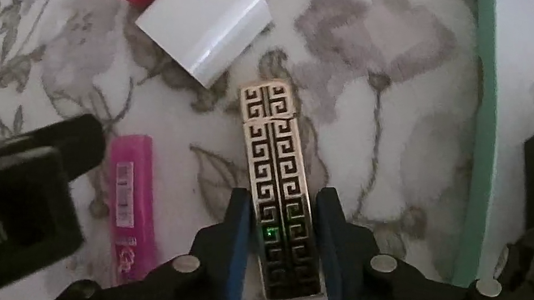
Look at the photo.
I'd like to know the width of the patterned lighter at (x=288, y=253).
Roughly 1.8 cm

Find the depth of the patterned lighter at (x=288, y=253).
Roughly 10.7 cm

